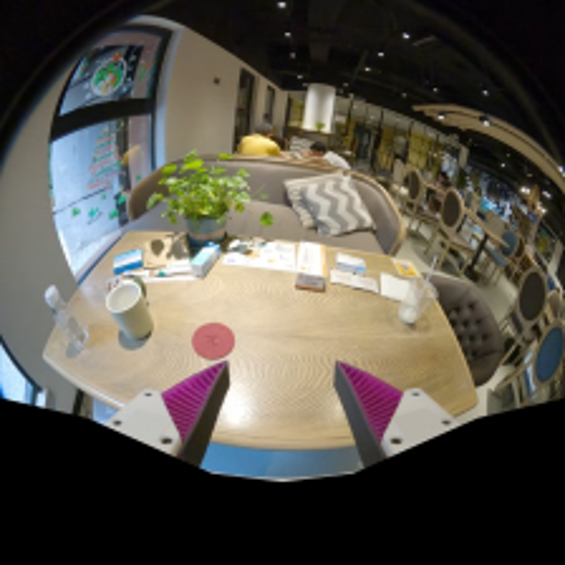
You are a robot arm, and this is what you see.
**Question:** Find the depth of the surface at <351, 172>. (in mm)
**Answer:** ~1420 millimetres

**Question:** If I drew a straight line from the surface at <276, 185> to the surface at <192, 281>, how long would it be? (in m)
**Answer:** ~1.160 metres

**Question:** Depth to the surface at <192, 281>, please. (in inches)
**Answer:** ~21.5 inches

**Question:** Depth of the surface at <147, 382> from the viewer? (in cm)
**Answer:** ~32.1 centimetres

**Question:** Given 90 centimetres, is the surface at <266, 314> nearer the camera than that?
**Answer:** Yes

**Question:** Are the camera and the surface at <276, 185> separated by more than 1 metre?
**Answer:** Yes

